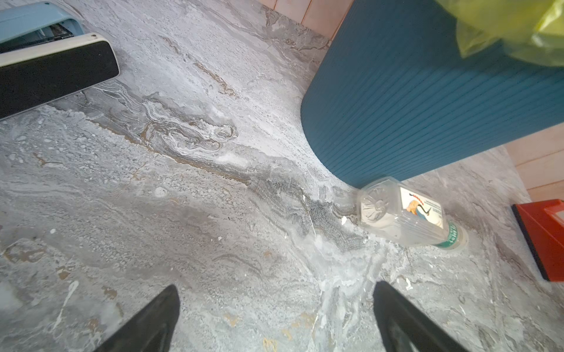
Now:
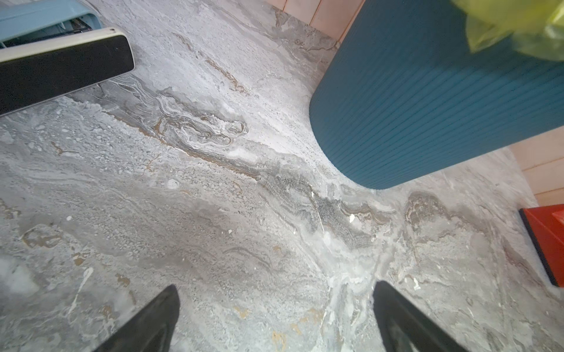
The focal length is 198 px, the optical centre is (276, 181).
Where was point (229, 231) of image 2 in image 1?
[219, 238]
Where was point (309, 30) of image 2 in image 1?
[301, 29]
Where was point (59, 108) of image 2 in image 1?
[41, 118]
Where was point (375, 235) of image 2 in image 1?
[368, 236]
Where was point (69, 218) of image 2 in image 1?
[52, 231]
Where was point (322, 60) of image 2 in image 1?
[314, 60]
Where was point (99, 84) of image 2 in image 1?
[82, 92]
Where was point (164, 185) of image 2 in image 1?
[151, 194]
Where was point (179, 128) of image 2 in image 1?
[166, 135]
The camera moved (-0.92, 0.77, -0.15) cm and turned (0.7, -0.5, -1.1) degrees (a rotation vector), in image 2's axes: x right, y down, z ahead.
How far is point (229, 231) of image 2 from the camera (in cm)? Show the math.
Match in image 1: (219, 238)
Lens distortion: small
Corrected for the turn = (219, 238) rotated by (-0.7, 0.5, 1.1) degrees = (220, 239)
Disparity in x = 220 - 229 = -9 px, too small to triangulate
Depth ≈ 19.7 cm
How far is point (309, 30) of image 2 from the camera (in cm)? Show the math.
Match in image 1: (301, 29)
Lens distortion: small, but non-square pixels can throw off triangulation
Depth ≈ 39.6 cm
